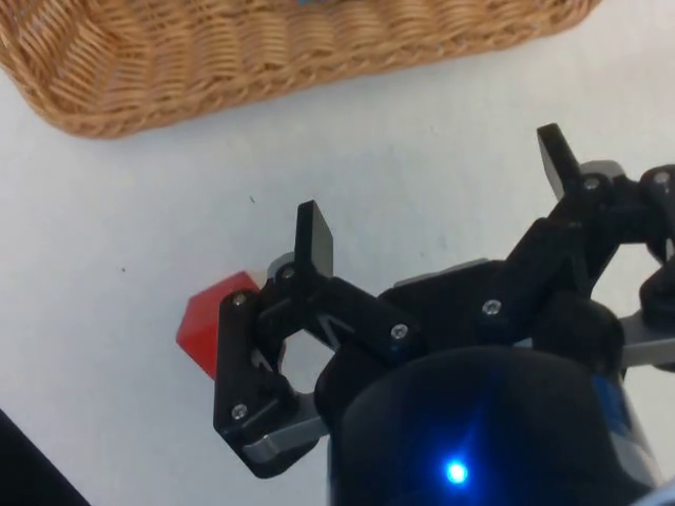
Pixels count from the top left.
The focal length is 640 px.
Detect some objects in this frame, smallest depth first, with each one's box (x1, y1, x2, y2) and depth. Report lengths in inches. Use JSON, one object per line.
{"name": "brown wicker basket", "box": [0, 0, 599, 137], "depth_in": 13.7}
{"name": "red block", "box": [176, 272, 259, 378], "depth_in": 16.9}

